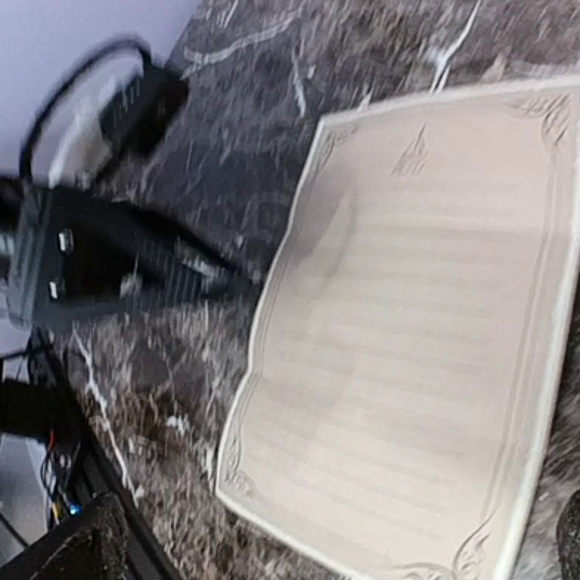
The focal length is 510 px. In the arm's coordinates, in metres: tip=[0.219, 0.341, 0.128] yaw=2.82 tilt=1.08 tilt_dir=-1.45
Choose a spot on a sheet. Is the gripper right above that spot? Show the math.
Sheet: pixel (385, 436)
Where the gripper would land: (525, 509)
Gap right in the image ≈ -0.064 m
Gap up in the image ≈ 0.038 m
Image right, in the arm's axes = (cos(yaw), sin(yaw)) = (cos(2.82), sin(2.82)) = (-0.949, 0.316)
Image up, in the arm's axes = (-sin(yaw), cos(yaw)) = (-0.316, -0.949)
Move = gap right × image right + gap up × image up = -0.064 × (-0.949, 0.316) + 0.038 × (-0.316, -0.949) = (0.049, -0.056) m
Goal = tip + move = (0.219, 0.341) + (0.049, -0.056) = (0.268, 0.285) m
Distance to move = √(0.049² + (-0.056)²) = 0.074 m
Lined up (within 0.02 m)? 0.074 ≥ 0.02, so no
